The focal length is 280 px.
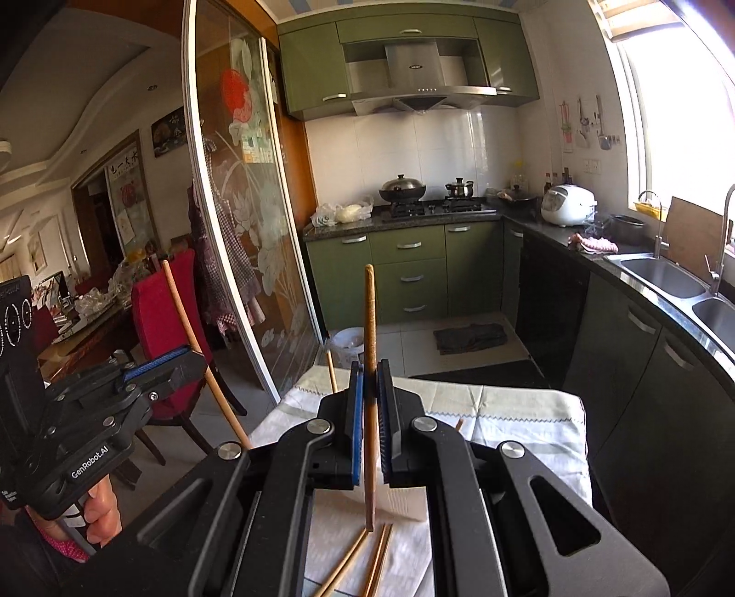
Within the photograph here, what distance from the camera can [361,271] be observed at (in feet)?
5.904

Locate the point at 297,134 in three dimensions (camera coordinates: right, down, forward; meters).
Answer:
(-0.487, -1.222, 1.747)

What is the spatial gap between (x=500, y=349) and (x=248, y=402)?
1594 mm

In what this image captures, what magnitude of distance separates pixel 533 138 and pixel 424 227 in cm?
119.9

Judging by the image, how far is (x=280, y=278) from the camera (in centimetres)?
138.1

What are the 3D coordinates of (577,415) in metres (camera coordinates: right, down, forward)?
(0.385, 0.203, 0.377)

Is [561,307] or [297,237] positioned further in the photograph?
[297,237]

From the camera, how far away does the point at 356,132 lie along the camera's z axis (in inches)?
73.28

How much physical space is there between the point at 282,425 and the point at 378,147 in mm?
2008

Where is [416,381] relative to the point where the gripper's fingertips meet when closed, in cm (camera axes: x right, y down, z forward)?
(10.3, 12.4, 43.0)

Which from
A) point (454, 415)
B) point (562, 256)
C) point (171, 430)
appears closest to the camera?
point (454, 415)

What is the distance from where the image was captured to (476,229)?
5.304ft

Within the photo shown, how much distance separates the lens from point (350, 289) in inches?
73.34

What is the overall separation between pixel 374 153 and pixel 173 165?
1885 mm

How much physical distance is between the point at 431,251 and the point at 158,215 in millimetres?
2609

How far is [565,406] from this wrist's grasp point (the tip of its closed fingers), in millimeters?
486

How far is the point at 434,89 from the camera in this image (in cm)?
133.0

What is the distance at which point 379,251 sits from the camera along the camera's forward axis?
173.0 cm

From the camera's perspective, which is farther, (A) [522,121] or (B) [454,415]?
(A) [522,121]

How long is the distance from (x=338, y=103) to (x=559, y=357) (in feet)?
6.262

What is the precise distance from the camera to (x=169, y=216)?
221.7cm

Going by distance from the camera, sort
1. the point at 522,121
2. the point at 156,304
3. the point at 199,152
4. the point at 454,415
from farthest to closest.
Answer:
the point at 522,121, the point at 156,304, the point at 199,152, the point at 454,415

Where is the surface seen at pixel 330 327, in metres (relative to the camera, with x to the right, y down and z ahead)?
(-0.249, 0.171, 2.017)

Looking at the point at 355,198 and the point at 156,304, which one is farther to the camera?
the point at 355,198

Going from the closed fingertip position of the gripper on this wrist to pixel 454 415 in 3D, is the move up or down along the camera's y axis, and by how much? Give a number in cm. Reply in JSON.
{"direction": "down", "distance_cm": 16.4}

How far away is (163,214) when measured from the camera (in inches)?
86.63

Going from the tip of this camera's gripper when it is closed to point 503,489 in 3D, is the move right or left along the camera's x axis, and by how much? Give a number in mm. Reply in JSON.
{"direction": "right", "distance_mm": 36}
